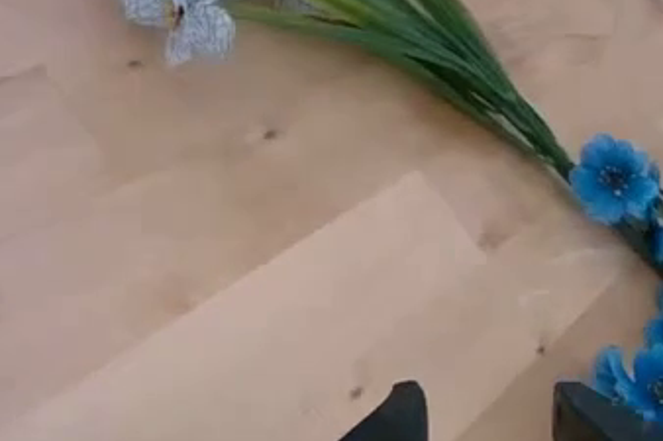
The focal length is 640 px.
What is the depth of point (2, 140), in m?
0.204
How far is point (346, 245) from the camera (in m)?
0.250
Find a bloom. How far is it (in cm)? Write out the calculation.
Location: (612, 179)
Endpoints: (579, 165), (654, 202)
Size in the image = √((654 − 579)² + (202 − 165)²) = 84 px
Actual size ≈ 3.7 cm
Depth = focal length × actual size ÷ size in the image = 640 × 3.7 ÷ 84 = 28.2 cm
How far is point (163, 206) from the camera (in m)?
0.222
